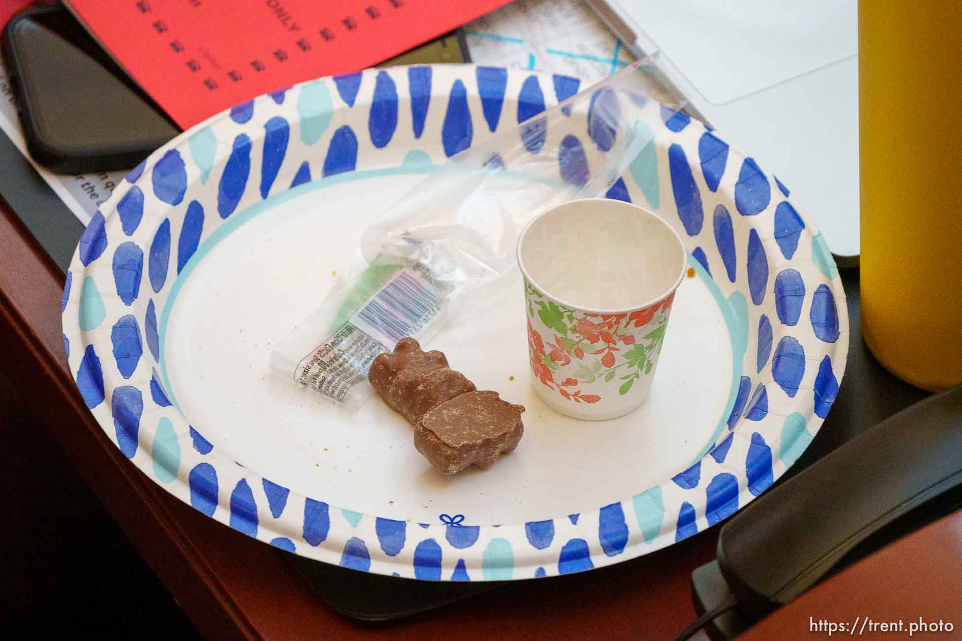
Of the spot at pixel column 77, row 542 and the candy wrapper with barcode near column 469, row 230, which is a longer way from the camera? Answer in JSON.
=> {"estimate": "spot at pixel column 77, row 542"}
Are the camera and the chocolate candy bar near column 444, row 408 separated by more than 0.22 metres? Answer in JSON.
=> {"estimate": true}
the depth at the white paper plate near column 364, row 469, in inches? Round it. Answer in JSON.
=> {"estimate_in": 19}
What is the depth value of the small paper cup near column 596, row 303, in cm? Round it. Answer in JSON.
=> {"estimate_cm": 52}
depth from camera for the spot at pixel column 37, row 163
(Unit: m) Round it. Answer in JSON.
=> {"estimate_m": 0.57}
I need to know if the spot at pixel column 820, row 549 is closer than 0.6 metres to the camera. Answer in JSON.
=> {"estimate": true}
